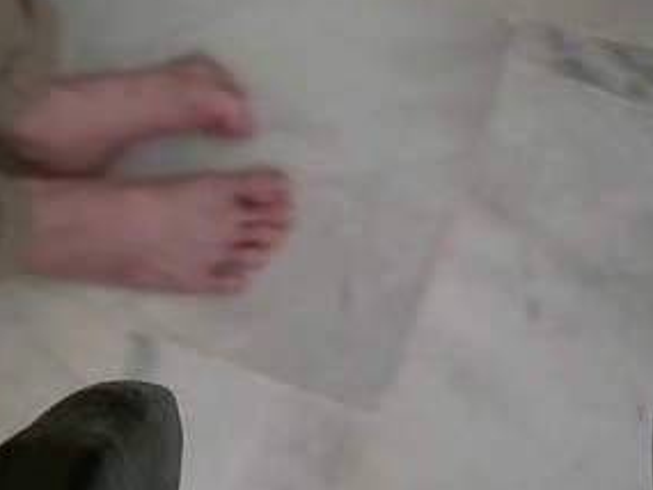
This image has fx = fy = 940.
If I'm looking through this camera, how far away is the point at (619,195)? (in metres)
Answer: 0.674 metres
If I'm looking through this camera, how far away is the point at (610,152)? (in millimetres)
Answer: 683 millimetres
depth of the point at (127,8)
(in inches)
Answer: 31.9 inches
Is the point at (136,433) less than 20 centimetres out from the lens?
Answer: Yes
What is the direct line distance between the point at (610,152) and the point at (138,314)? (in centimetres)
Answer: 38.1 centimetres
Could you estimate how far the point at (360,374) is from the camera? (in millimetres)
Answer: 686 millimetres
